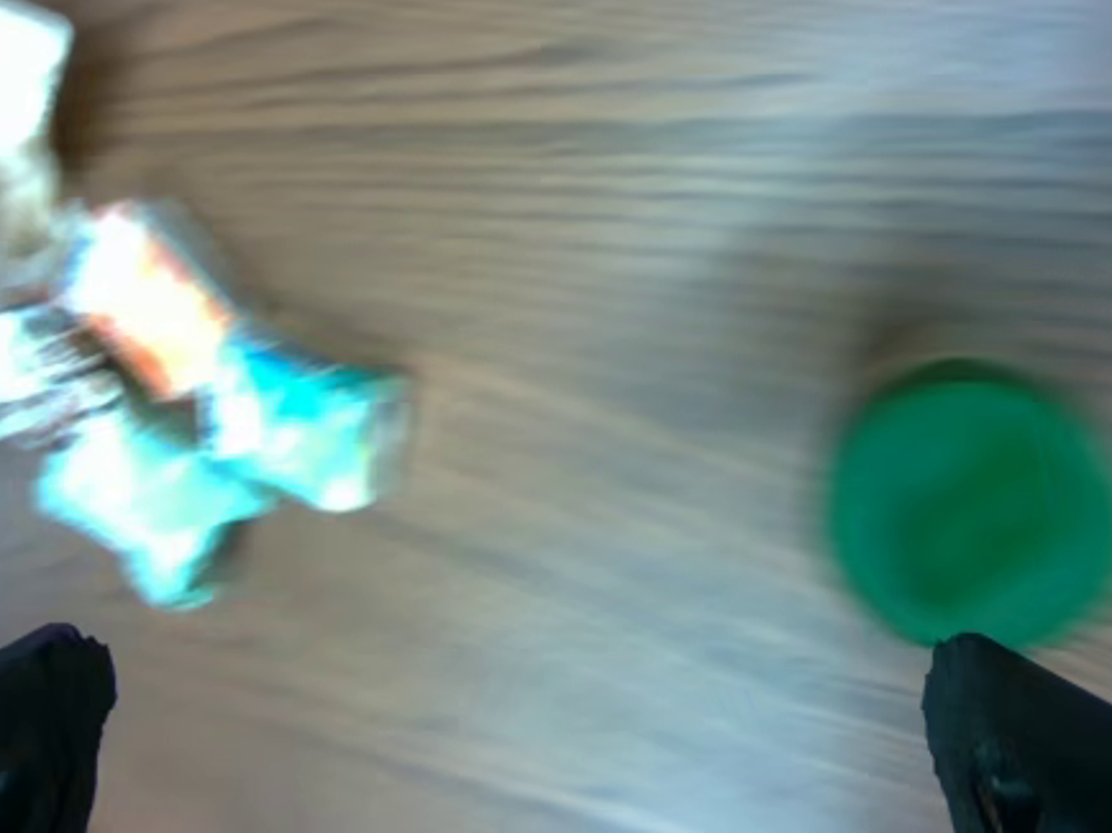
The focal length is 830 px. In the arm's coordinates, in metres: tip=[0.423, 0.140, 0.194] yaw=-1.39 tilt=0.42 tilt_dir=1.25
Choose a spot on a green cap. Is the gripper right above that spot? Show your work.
Green cap: at (982, 529)
Spot straight below the gripper: (755, 346)
Gap right in the picture ≈ 0.061 m
Gap up in the picture ≈ -0.020 m
Picture right, in the arm's axes = (cos(yaw), sin(yaw)) = (cos(-1.39), sin(-1.39)) = (0.180, -0.984)
Picture up, in the arm's axes = (-sin(yaw), cos(yaw)) = (0.984, 0.180)
Move = gap right × picture right + gap up × picture up = 0.061 × (0.180, -0.984) + (-0.020) × (0.984, 0.180) = (-0.009, -0.064) m
Goal = tip + move = (0.423, 0.140) + (-0.009, -0.064) = (0.414, 0.076) m
Distance to move = √((-0.009)² + (-0.064)²) = 0.065 m
Lined up (within 0.02 m)? 0.065 ≥ 0.02, so no
